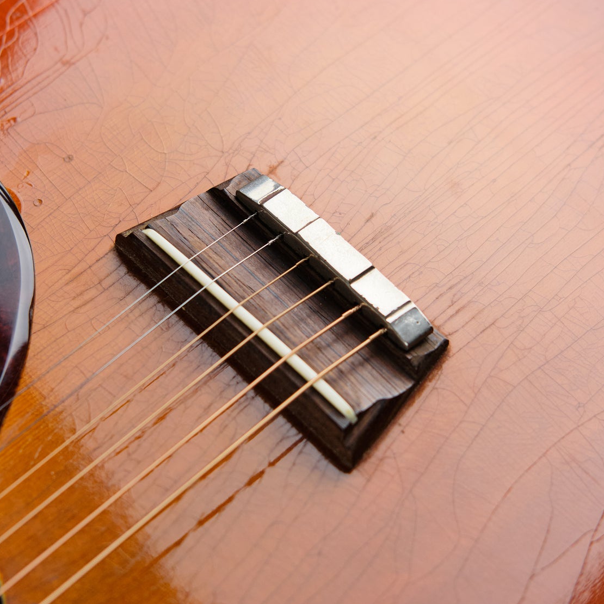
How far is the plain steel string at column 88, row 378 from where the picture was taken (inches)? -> Looks like 12.2in.
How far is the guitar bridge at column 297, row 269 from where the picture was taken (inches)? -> Looks like 13.0in.
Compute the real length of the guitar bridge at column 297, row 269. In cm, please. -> About 9.5cm, I think.
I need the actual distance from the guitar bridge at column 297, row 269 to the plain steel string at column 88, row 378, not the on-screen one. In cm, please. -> 7.5cm
